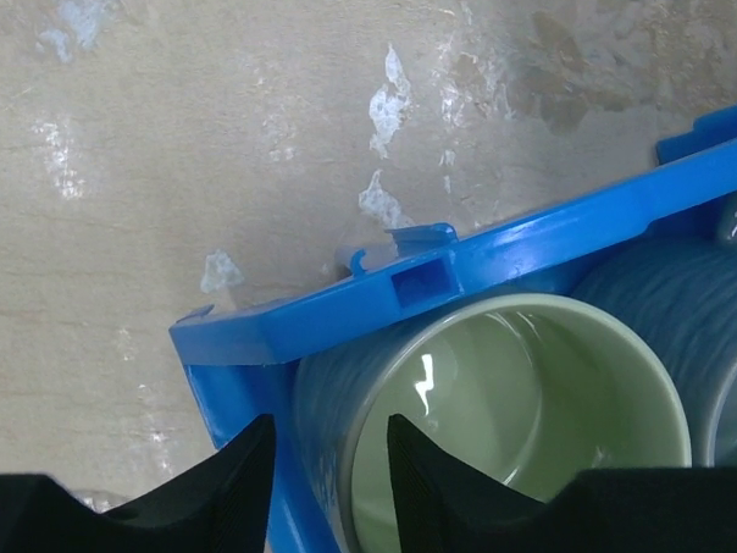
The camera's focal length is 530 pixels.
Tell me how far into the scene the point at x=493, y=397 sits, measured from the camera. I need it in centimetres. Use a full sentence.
The camera sees the point at x=493, y=397 at a depth of 21.4cm.
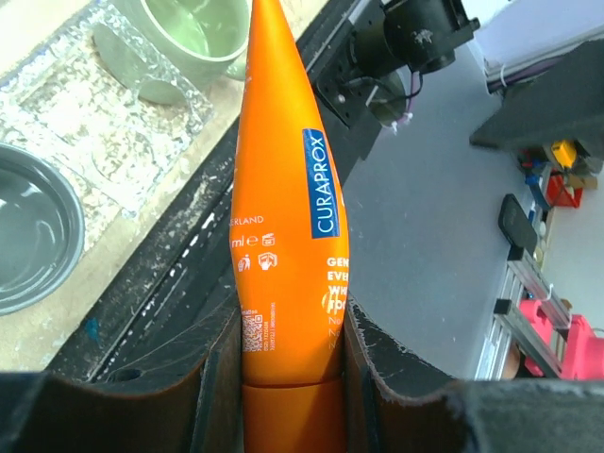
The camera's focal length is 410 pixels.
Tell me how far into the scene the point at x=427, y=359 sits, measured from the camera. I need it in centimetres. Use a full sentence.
The camera sees the point at x=427, y=359 at a depth of 56.3cm.
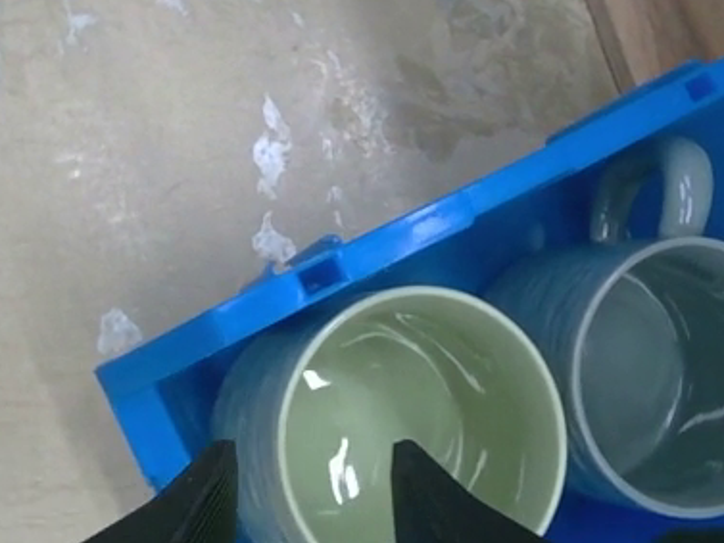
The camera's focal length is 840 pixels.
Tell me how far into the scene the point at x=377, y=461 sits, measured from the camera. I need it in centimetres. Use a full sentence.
The camera sees the point at x=377, y=461 at a depth of 32.3cm.
